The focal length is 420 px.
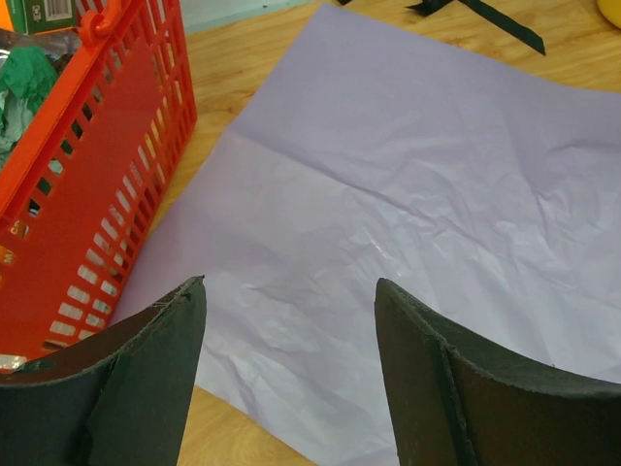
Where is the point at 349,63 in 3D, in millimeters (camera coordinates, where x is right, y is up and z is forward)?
(52, 227, 567)

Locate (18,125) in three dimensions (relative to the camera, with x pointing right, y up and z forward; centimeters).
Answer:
(-21.7, 8.0, 30.0)

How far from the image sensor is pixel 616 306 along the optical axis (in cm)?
42.9

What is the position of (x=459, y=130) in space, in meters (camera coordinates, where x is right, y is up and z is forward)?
(0.182, 0.125, 0.522)

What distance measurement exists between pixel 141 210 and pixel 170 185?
68 mm

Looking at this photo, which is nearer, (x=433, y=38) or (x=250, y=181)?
(x=250, y=181)

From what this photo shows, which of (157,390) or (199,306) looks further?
(199,306)

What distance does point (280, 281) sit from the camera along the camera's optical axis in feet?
1.432

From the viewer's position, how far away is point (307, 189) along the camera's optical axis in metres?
0.485

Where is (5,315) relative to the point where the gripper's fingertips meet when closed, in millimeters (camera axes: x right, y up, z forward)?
(-184, -33, 104)

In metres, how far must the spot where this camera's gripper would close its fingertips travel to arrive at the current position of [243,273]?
0.299

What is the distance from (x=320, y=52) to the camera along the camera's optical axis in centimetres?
57.5

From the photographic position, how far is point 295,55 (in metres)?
0.573

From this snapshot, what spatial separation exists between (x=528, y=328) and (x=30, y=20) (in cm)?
53.9

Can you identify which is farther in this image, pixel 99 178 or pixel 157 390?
pixel 99 178

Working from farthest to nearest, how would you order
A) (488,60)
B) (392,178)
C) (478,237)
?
1. (488,60)
2. (392,178)
3. (478,237)

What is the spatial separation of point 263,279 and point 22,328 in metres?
0.220

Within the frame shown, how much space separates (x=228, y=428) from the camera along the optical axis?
1.252 ft

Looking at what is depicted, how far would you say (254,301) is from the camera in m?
0.422

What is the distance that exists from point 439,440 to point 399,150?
452mm

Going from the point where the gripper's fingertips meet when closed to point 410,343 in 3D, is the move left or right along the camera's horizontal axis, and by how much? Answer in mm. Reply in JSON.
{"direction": "right", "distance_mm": 33}

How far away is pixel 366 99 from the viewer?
54.2 centimetres

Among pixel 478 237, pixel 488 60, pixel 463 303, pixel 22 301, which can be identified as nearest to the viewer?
pixel 22 301

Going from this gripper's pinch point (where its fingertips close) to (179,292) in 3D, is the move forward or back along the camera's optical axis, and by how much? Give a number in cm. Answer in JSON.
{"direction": "back", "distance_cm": 2.7}

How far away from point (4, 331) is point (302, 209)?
0.984 ft

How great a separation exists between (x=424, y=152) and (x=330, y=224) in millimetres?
149

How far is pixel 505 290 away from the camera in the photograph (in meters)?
0.438
